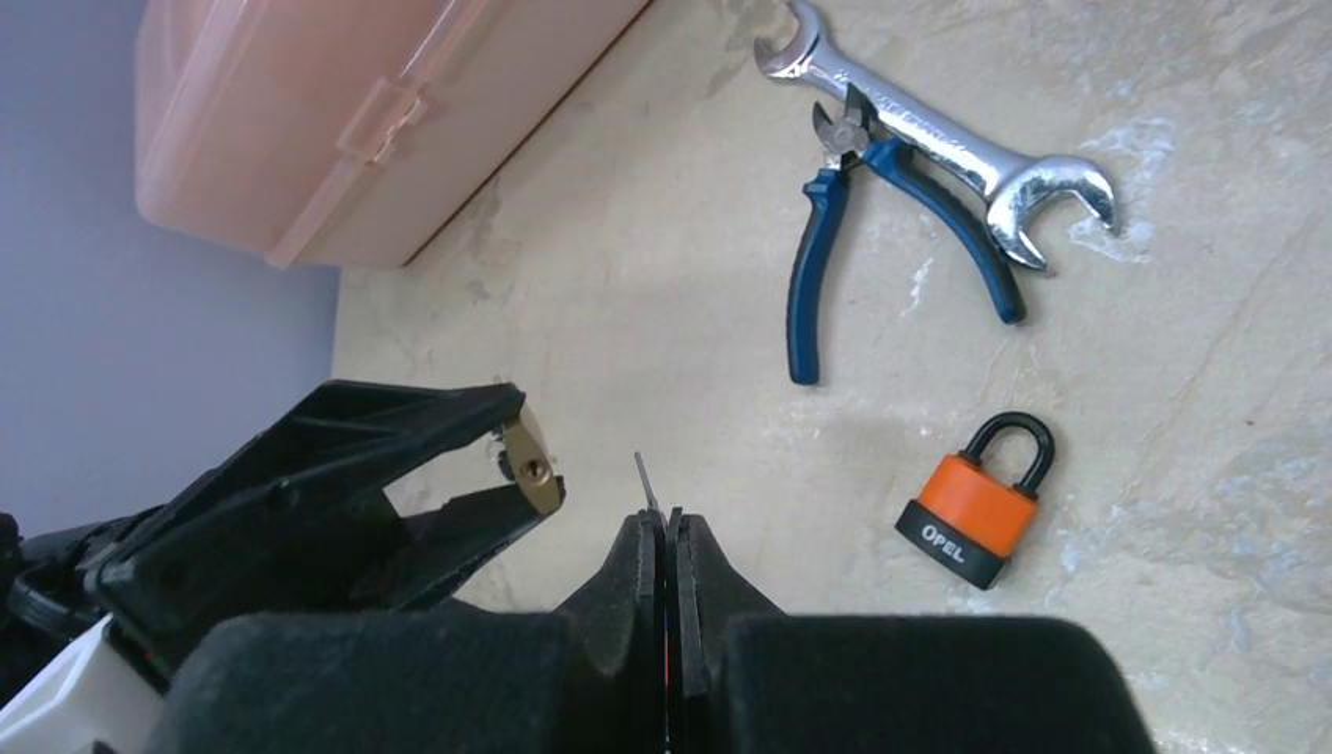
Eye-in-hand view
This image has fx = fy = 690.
Operator: What is the longest measurement of the orange-and-black padlock seen at 963,522 in cm?
Robot: Looks like 7.2 centimeters.
